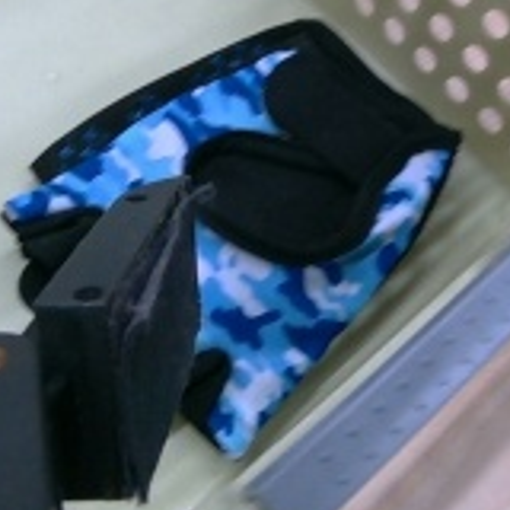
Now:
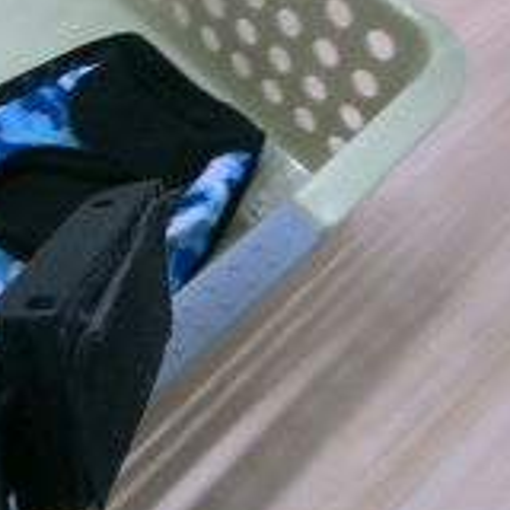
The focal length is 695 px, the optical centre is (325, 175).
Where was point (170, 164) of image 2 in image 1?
[372, 158]
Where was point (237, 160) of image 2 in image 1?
[437, 159]
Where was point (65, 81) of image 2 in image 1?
[262, 65]
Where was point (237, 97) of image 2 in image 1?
[419, 93]
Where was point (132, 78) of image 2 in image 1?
[327, 67]
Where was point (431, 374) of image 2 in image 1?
out of view
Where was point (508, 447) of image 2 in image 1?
out of view
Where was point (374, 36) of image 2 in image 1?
out of view
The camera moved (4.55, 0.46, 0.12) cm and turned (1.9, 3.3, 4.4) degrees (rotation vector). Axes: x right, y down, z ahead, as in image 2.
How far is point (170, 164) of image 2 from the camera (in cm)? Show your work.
Match in image 1: (372, 158)
Lens distortion: small
With the camera's turn undone = (372, 158) rotated by (-1.9, -3.3, -4.4) degrees = (331, 179)
Shift in x = 331 − 170 = 161 px
Pixels from centre = 331 − 325 = 6 px
Depth = (focal length × move right − pixels from centre × move ahead) ÷ shift = (695 × 4.55 − 6 × 0.12) ÷ 161 = (3162.25 − 0.72) ÷ 161 = 3161.53 ÷ 161 = 19.6 cm
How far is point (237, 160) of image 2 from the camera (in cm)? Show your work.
Match in image 1: (437, 159)
Lens distortion: small
With the camera's turn undone = (437, 159) rotated by (-1.9, -3.3, -4.4) degrees = (396, 175)
Shift in x = 396 − 237 = 159 px
Pixels from centre = 396 − 325 = 71 px
Depth = (focal length × move right − pixels from centre × move ahead) ÷ shift = (695 × 4.55 − 71 × 0.12) ÷ 159 = (3162.25 − 8.52) ÷ 159 = 3153.73 ÷ 159 = 19.8 cm
